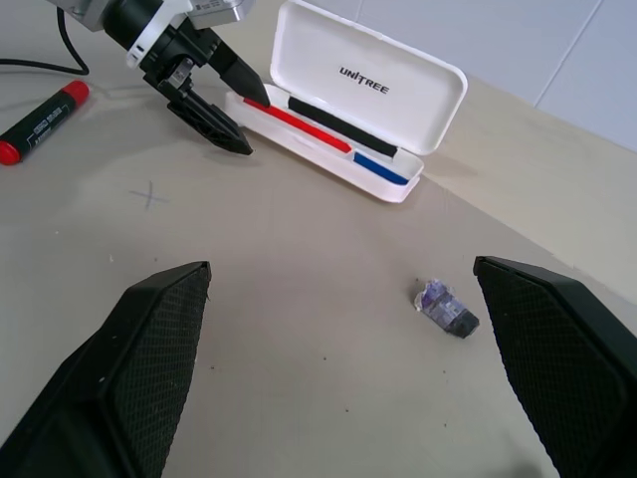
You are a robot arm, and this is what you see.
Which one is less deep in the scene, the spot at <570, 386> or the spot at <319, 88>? the spot at <570, 386>
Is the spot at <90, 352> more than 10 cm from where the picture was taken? no
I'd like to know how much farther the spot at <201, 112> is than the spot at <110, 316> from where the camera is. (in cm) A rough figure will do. 25 cm
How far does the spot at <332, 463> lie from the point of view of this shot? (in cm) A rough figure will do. 18 cm
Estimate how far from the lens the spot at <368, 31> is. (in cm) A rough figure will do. 34 cm
